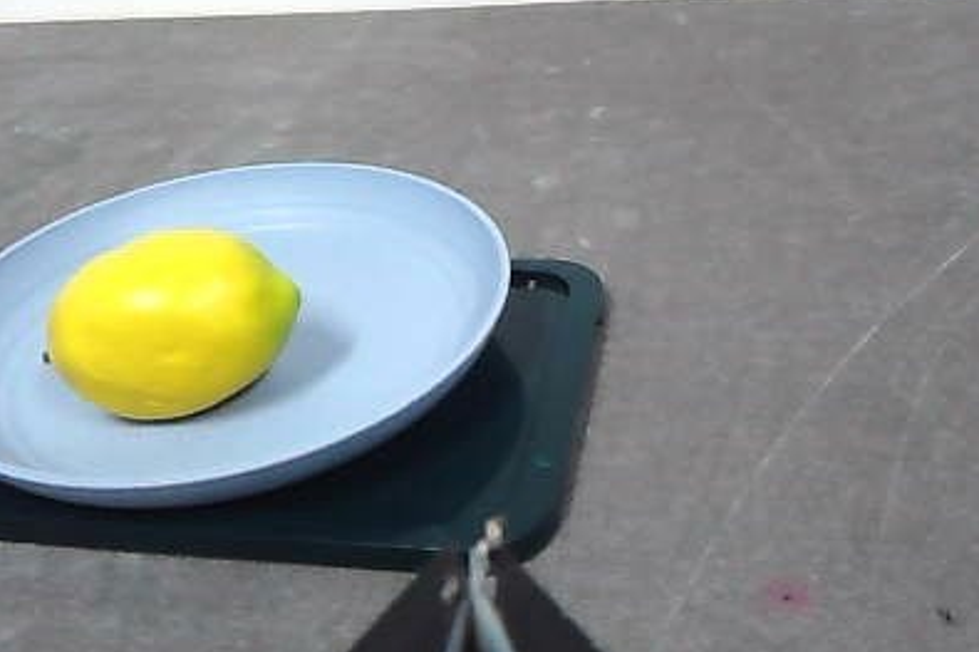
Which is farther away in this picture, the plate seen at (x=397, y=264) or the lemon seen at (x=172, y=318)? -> The plate is further away.
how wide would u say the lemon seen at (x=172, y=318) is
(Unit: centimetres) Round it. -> 7 cm or so.
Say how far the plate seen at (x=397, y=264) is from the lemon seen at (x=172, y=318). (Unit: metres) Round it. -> Around 0.11 m.
